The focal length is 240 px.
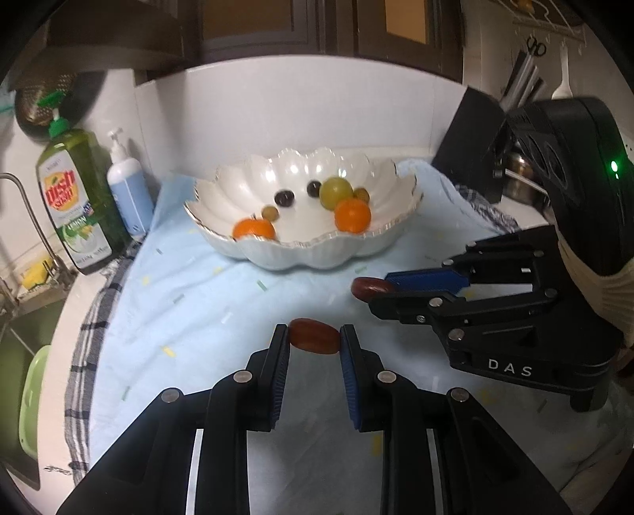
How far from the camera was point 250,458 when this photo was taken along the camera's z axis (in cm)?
12.1

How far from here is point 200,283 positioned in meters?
0.243

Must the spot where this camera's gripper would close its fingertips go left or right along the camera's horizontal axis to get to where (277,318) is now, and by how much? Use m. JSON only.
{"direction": "left", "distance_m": 0.032}

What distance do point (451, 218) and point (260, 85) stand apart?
0.378 m

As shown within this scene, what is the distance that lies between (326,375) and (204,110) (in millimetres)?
405

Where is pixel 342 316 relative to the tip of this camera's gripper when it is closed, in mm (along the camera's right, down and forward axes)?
(26, 7, 80)

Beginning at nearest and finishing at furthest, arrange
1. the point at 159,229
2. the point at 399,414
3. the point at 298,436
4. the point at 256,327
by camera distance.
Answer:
the point at 399,414 → the point at 298,436 → the point at 256,327 → the point at 159,229

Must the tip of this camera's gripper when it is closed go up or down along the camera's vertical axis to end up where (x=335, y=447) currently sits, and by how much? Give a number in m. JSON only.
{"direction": "down", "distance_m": 0.082}

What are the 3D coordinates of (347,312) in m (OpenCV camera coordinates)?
(0.030, 0.038, 0.214)

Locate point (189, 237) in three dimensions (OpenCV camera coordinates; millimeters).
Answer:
(-180, -47, 317)

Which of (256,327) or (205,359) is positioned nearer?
(205,359)

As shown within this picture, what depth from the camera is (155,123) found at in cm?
27.8

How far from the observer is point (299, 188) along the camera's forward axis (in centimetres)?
38.5

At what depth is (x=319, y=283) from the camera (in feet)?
0.793

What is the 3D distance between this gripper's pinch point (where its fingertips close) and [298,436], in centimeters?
7.8

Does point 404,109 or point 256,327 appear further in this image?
point 404,109

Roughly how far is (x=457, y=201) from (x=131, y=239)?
0.574 m

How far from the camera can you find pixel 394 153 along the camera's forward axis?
0.467m

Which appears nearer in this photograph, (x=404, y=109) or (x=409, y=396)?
(x=409, y=396)

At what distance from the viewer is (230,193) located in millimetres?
339

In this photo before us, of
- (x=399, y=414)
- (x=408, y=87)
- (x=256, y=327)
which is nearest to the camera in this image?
(x=399, y=414)

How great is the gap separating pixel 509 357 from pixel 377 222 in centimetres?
25.2

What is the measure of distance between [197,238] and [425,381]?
319 mm

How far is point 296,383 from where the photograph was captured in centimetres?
16.6

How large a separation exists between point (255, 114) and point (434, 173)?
0.355 m

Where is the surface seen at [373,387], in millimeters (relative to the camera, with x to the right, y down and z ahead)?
(21, 41, 77)

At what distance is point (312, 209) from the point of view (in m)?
0.347
